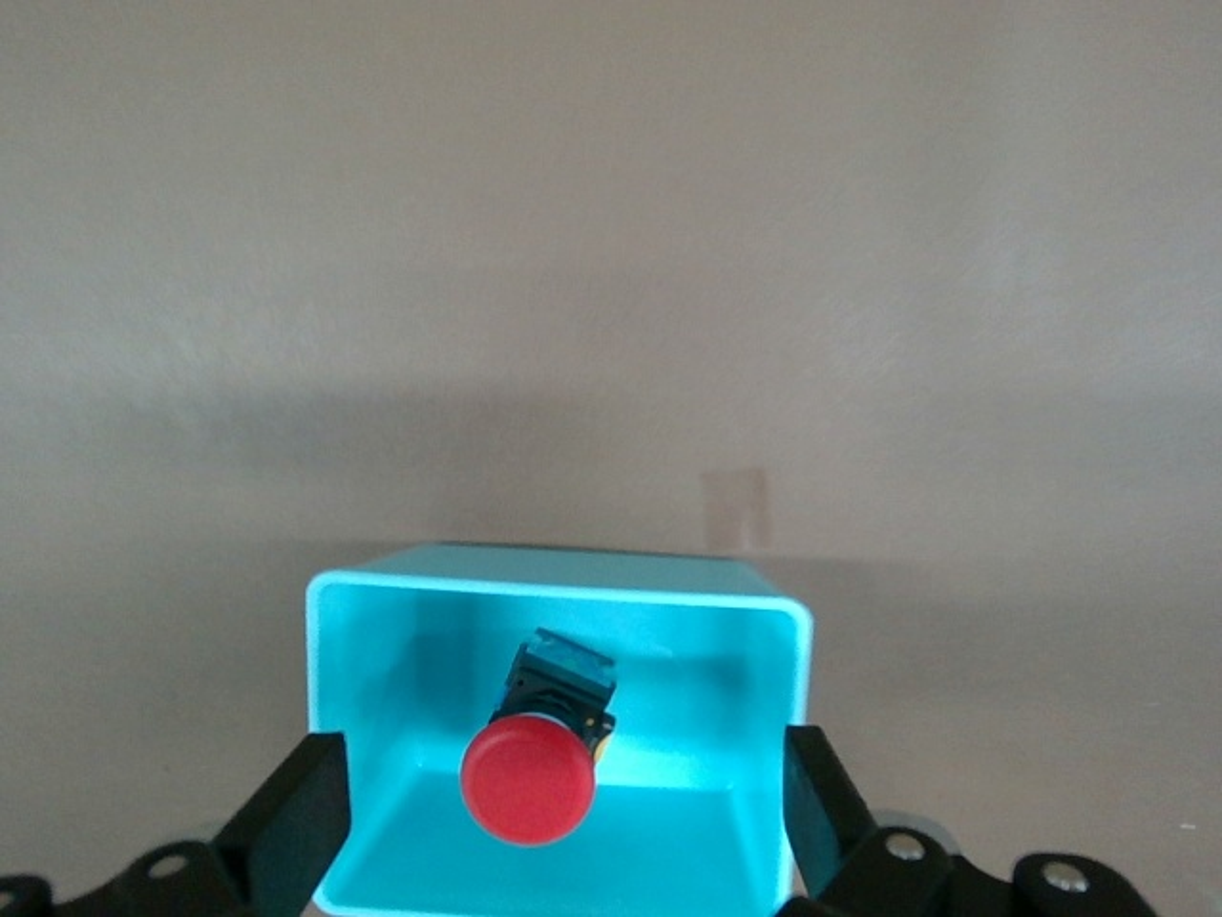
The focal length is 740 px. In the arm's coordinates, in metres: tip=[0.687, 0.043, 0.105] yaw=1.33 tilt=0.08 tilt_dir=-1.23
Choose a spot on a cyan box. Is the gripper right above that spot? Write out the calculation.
Cyan box: pixel (554, 572)
Where the gripper would land: (611, 588)
Offset right in the picture: about -0.016 m
Offset up in the picture: about 0.018 m
Picture right, in the arm's axes = (cos(yaw), sin(yaw)) = (cos(1.33), sin(1.33)) = (0.238, 0.971)
Picture up, in the arm's axes = (-sin(yaw), cos(yaw)) = (-0.971, 0.238)
Move = offset right * picture right + offset up * picture up = -0.016 * (0.238, 0.971) + 0.018 * (-0.971, 0.238) = (-0.021, -0.011) m
Target = tip + move = (0.687, 0.043) + (-0.021, -0.011) = (0.666, 0.032) m
Length of the move = sqrt((-0.021)^2 + (-0.011)^2) = 0.024 m
Lined up (within 0.02 m)? 0.024 >= 0.02, so no
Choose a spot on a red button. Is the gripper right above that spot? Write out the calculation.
Red button: pixel (526, 780)
Where the gripper would land: (611, 588)
Offset right in the picture: about -0.020 m
Offset up in the picture: about -0.034 m
Picture right, in the arm's axes = (cos(yaw), sin(yaw)) = (cos(1.33), sin(1.33)) = (0.238, 0.971)
Picture up, in the arm's axes = (-sin(yaw), cos(yaw)) = (-0.971, 0.238)
Move = offset right * picture right + offset up * picture up = -0.020 * (0.238, 0.971) + (-0.034) * (-0.971, 0.238) = (0.028, -0.028) m
Target = tip + move = (0.687, 0.043) + (0.028, -0.028) = (0.715, 0.015) m
Length of the move = sqrt(0.028^2 + (-0.028)^2) = 0.040 m
Lined up (within 0.02 m)? 0.040 >= 0.02, so no
